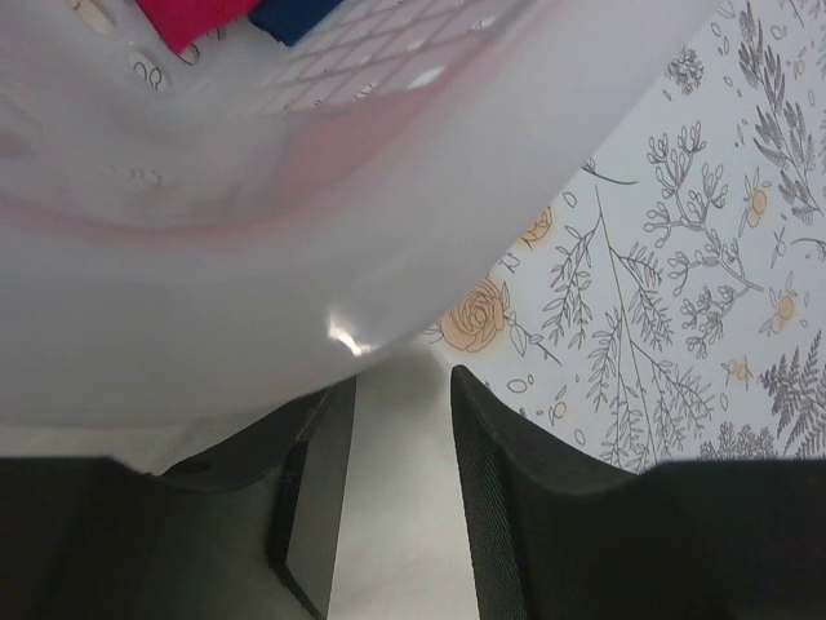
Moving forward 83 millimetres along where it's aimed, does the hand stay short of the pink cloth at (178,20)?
no
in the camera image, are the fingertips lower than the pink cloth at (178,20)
yes
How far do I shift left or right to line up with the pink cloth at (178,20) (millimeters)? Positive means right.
-50
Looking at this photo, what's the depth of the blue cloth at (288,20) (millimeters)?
125
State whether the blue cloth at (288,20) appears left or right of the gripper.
left
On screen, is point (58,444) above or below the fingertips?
below
